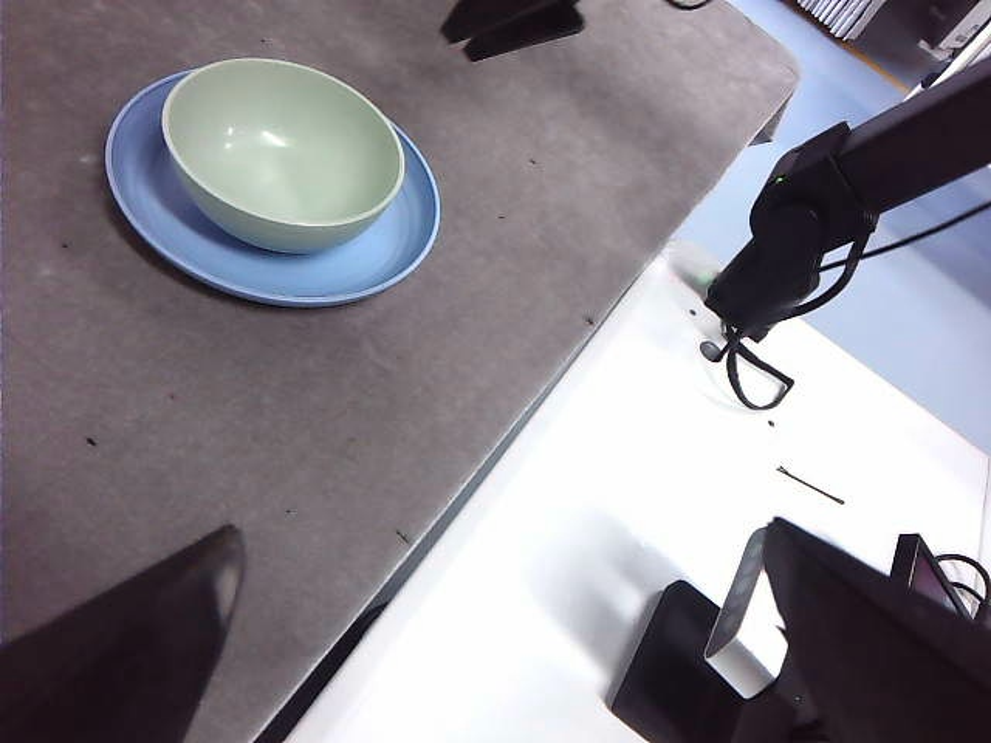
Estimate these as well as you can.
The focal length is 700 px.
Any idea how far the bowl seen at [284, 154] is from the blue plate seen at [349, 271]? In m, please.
Around 0.101 metres.
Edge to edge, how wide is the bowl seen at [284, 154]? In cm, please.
That'd be about 13.4 centimetres.
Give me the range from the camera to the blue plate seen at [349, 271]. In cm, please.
About 44.7 centimetres from the camera.
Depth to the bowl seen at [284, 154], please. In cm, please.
47.5 centimetres from the camera.
